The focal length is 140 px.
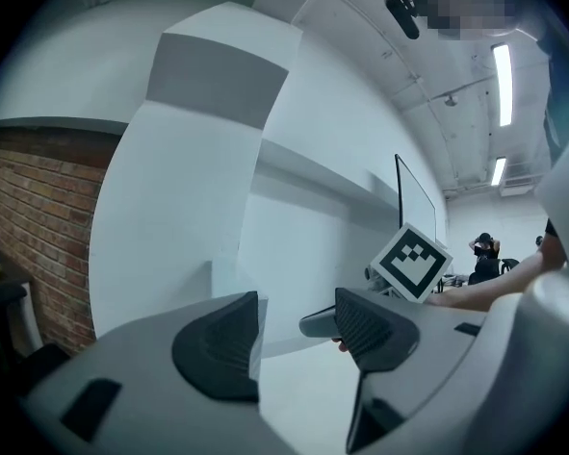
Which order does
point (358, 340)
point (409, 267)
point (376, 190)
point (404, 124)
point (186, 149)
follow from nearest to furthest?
point (358, 340), point (409, 267), point (186, 149), point (376, 190), point (404, 124)

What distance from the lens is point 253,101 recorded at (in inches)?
13.63

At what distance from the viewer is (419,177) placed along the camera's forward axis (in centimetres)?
132.6

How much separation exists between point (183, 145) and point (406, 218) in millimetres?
1004

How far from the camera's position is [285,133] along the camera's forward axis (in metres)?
0.486

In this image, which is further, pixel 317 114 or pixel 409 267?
pixel 317 114

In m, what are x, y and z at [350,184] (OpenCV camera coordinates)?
(0.333, -0.218, 0.669)

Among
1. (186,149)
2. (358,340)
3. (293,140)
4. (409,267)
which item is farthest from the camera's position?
(293,140)

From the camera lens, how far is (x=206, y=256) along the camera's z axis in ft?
1.117

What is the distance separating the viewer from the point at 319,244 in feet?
2.377

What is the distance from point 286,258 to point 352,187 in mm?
497

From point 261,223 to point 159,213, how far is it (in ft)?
1.209

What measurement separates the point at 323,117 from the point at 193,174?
0.643 meters

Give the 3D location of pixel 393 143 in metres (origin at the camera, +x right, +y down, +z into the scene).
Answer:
(0.973, -0.754, 0.991)

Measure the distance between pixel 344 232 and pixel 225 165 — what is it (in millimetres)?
708

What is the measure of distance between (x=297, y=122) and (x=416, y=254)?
0.620m

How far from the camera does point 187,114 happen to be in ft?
1.028

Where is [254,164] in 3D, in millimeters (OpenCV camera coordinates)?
(-90, -187, 404)

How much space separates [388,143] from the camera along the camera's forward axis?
3.055 feet

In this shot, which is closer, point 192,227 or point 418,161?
point 192,227

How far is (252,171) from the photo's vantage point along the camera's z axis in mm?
401

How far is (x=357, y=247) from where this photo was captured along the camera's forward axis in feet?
2.839

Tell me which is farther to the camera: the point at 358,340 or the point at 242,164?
the point at 242,164
